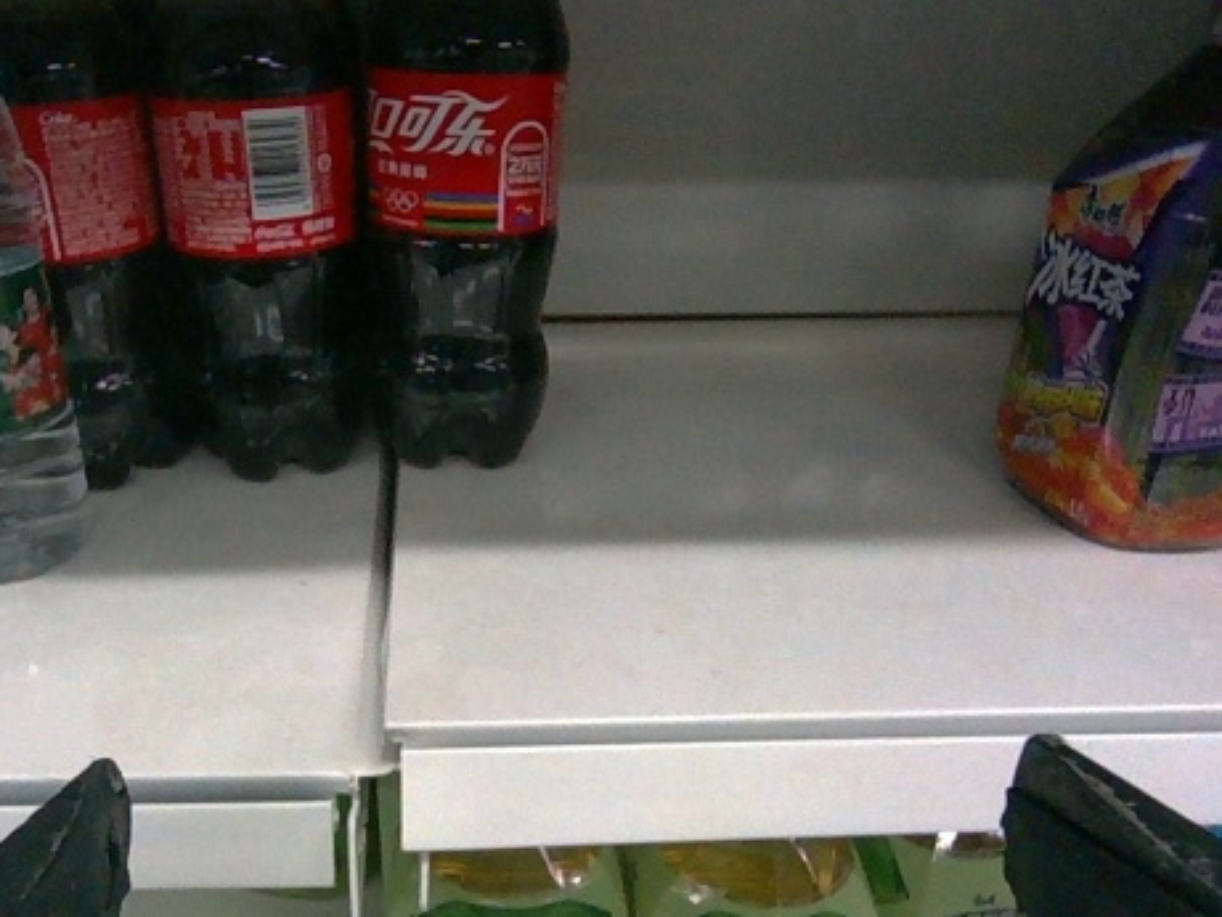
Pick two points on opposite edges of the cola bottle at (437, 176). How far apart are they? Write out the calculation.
Physical size ~ 7.3 cm
Edge pixels: (369, 176), (557, 176)
Size in the image = 557 - 369 = 188 px
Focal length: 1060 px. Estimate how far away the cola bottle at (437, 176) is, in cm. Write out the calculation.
Distance from the camera = focal length * physical size / size in the image = 1060 * 7.3 / 188 = 41.2 cm
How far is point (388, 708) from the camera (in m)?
0.316
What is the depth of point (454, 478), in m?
0.454
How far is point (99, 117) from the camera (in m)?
0.390
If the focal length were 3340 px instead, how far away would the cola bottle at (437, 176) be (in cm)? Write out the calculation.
Distance from the camera = focal length * physical size / size in the image = 3340 * 7.3 / 188 = 129.7 cm
